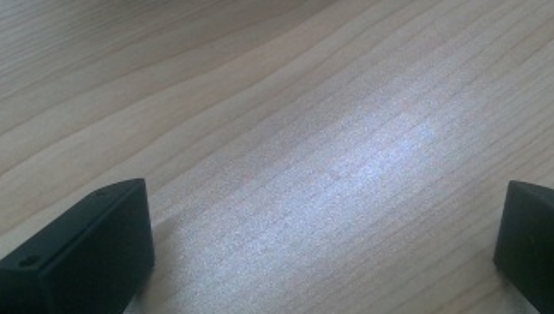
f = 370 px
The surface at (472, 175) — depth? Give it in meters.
about 0.136m
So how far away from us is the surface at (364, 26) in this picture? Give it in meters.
about 0.178m
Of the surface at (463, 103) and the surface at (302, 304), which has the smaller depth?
the surface at (302, 304)
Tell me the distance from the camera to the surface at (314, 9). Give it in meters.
about 0.185m
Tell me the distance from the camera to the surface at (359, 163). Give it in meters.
about 0.141m
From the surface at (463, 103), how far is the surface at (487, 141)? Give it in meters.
about 0.020m
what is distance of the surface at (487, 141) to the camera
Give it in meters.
about 0.145m
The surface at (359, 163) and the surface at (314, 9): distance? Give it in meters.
about 0.088m
